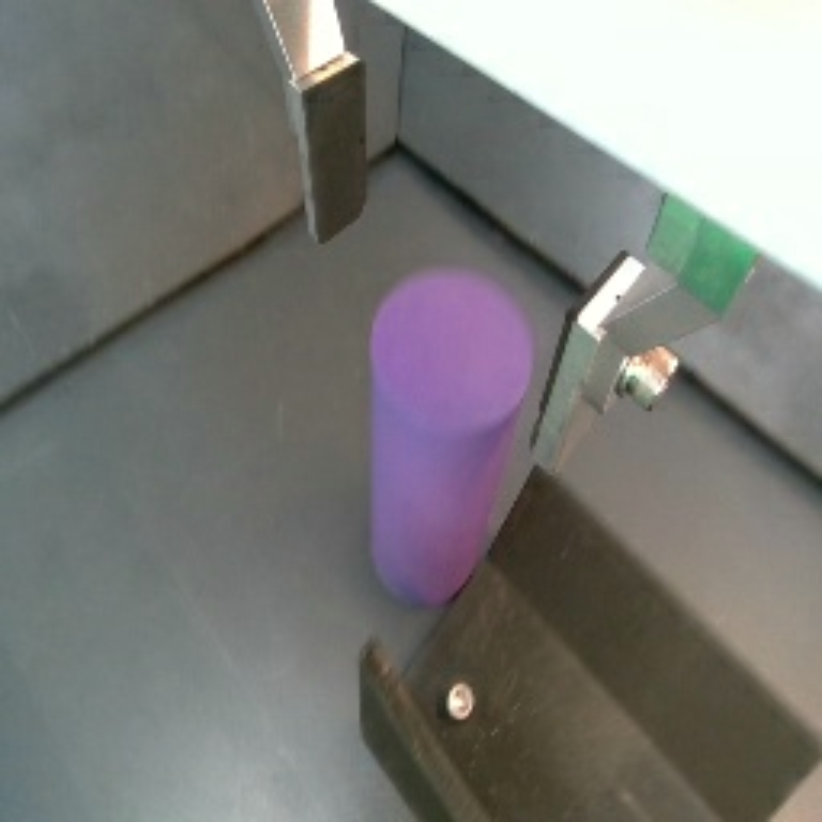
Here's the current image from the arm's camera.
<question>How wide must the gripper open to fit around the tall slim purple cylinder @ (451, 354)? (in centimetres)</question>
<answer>4.2</answer>
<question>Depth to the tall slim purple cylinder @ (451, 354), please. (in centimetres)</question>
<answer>15.3</answer>
